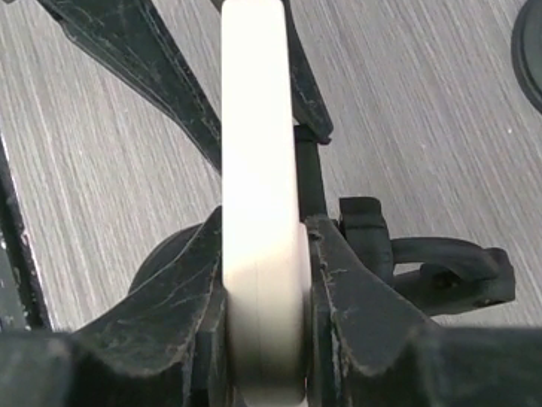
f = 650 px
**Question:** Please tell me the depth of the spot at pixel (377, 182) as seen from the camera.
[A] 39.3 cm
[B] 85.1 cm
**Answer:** [A] 39.3 cm

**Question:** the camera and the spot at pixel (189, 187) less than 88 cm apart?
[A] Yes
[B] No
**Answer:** [A] Yes

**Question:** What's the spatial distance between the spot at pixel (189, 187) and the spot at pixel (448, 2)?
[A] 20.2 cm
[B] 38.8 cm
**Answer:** [A] 20.2 cm

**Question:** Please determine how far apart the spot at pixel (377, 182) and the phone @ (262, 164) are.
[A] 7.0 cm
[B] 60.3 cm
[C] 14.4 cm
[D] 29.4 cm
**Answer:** [D] 29.4 cm

